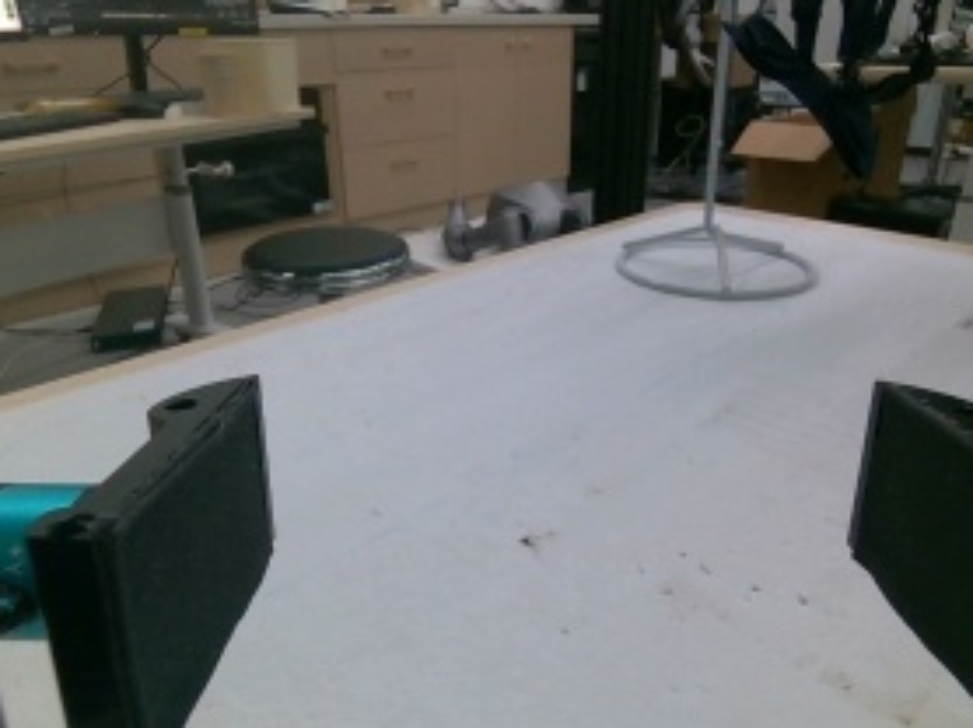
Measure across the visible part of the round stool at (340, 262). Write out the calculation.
True span: about 30.0 cm
Opposite edges: (243, 262), (407, 262)
Apparent span = 407 - 243 = 164 px
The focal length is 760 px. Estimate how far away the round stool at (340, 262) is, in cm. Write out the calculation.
Depth = focal length * true span / apparent span = 760 * 30.0 / 164 = 139.0 cm
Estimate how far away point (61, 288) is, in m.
2.373
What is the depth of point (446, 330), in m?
0.445
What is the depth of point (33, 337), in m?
2.222
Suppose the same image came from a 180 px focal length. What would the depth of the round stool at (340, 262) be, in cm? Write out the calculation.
Depth = focal length * true span / apparent span = 180 * 30.0 / 164 = 32.9 cm
